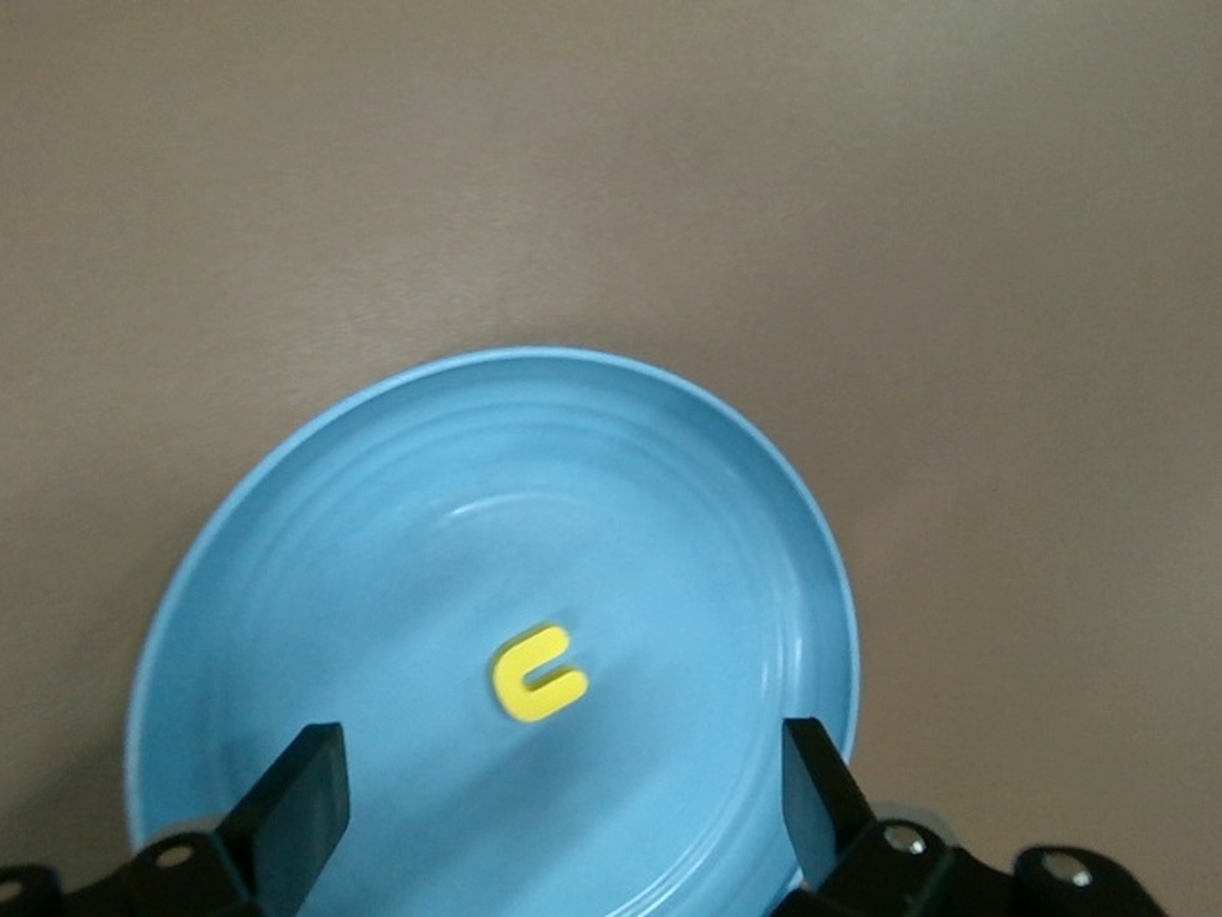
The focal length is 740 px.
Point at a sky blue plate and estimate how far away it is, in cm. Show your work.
Position in the image: (346, 518)
Edges: (149, 632), (856, 632)
Span in the image = 856 − 149 = 707 px
True span ≈ 18.9 cm
Depth = focal length × true span ÷ span in the image = 740 × 18.9 ÷ 707 = 19.8 cm
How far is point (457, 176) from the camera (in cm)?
21.0
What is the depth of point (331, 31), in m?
0.198
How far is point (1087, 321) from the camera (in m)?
0.297
